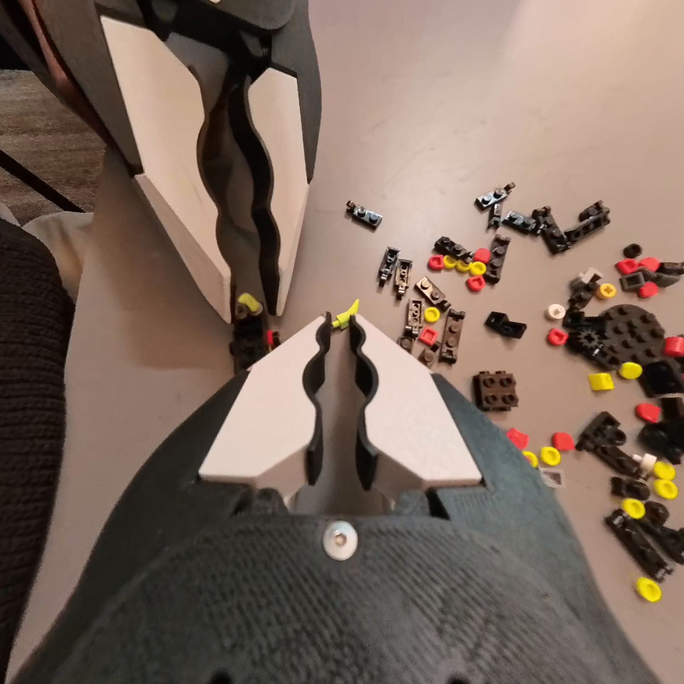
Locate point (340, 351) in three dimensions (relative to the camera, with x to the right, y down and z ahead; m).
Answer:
(-0.001, 0.005, 0.153)

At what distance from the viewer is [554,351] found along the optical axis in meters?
0.150

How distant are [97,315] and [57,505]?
0.319ft

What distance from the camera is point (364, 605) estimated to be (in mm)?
43

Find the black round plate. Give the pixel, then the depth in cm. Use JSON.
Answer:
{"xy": [625, 333], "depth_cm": 14.8}

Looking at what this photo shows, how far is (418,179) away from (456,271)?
0.212ft

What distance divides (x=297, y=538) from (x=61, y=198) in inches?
40.07

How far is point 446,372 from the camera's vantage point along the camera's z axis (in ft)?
0.490

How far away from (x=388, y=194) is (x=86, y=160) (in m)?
1.432

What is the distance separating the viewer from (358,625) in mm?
41

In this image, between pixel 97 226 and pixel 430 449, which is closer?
pixel 430 449

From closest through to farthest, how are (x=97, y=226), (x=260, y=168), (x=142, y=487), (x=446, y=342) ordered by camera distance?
(x=142, y=487) → (x=260, y=168) → (x=446, y=342) → (x=97, y=226)

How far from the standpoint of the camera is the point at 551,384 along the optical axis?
146 mm

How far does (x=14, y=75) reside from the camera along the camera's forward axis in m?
1.170

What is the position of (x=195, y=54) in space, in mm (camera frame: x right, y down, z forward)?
(-59, -115, 115)

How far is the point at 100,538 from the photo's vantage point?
0.053 m

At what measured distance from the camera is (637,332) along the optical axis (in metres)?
0.148
